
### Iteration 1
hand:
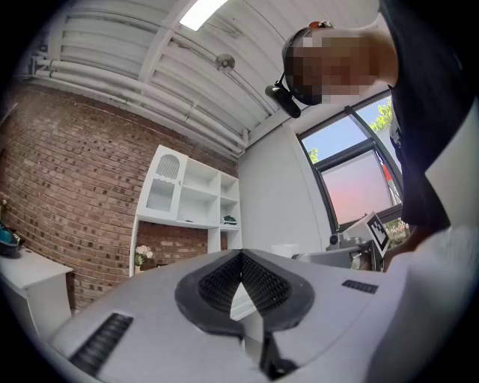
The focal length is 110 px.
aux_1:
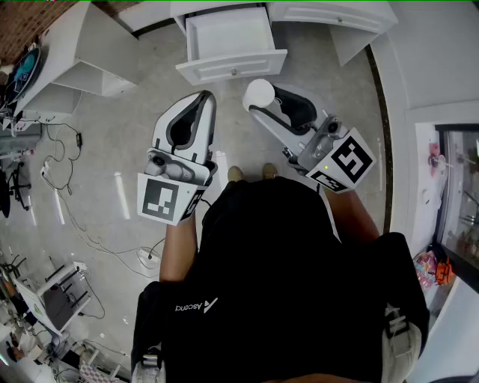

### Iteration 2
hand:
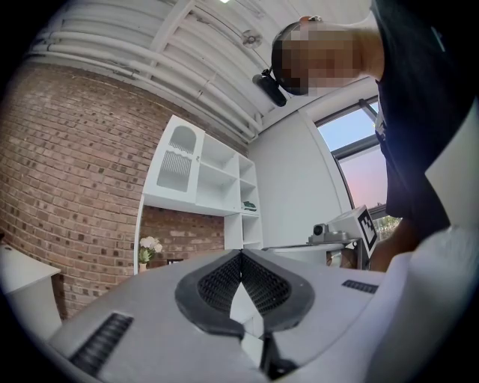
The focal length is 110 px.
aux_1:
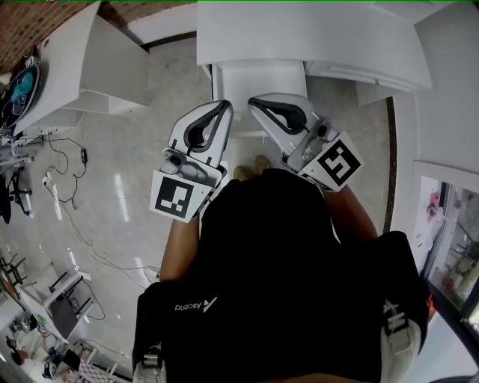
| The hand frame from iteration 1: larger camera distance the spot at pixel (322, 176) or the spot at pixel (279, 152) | spot at pixel (279, 152) |
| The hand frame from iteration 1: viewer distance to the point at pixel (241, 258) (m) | 0.10 |
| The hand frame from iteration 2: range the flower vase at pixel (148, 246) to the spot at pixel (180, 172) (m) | 0.53 |
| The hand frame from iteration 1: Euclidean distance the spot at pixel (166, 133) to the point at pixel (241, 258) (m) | 1.93 |
